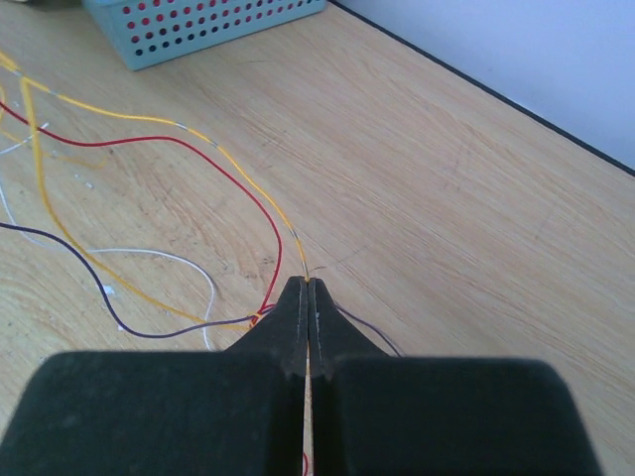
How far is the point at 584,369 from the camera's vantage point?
0.32 metres

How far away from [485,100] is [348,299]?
1.035 feet

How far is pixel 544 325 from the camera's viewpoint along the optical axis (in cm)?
33.5

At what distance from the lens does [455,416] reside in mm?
31

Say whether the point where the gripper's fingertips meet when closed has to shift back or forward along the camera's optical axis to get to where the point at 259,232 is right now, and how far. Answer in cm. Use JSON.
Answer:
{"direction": "forward", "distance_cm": 20.0}

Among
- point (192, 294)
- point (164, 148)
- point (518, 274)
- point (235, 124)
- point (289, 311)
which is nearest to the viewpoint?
point (289, 311)

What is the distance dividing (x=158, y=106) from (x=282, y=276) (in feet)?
0.77

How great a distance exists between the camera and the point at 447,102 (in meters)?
0.46

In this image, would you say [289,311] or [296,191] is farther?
[296,191]

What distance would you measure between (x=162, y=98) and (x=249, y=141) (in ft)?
0.36

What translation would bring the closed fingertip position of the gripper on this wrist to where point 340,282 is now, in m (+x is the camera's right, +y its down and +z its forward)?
(0.024, 0.018, 0.185)

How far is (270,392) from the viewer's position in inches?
1.62

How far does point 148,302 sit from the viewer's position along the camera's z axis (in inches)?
12.10

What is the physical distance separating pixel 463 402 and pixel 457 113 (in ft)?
1.56

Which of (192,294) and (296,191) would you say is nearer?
(192,294)

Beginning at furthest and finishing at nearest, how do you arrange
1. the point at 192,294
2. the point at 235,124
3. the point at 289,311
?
the point at 235,124 > the point at 192,294 > the point at 289,311

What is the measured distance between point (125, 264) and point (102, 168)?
10.7 cm

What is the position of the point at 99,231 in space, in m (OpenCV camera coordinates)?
(-0.189, -0.008, 0.332)

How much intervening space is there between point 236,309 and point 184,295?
0.146ft

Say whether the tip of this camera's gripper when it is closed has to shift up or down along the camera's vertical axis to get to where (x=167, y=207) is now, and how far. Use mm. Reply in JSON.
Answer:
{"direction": "up", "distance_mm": 47}

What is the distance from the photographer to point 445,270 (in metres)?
0.35

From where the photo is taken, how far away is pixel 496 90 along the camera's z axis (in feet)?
1.68

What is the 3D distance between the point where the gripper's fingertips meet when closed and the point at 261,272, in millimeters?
187

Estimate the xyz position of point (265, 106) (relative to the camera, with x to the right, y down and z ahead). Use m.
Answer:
(-0.059, -0.146, 0.424)

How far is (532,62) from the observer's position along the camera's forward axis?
46.6 centimetres

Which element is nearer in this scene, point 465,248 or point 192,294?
point 192,294

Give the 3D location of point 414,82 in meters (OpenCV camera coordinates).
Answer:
(0.115, -0.192, 0.472)
